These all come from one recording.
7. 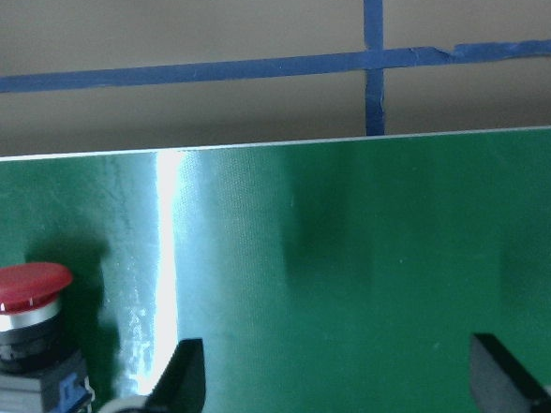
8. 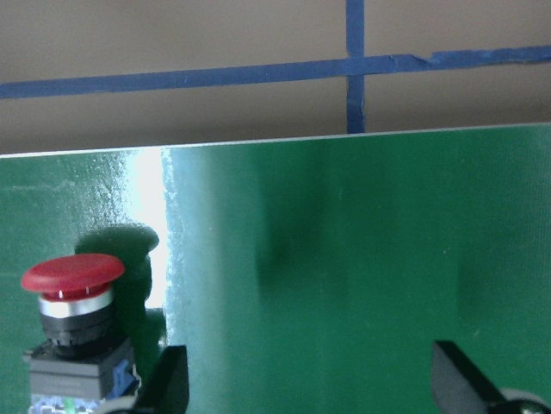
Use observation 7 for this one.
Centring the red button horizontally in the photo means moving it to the right.
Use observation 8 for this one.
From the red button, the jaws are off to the right as seen in the photo.
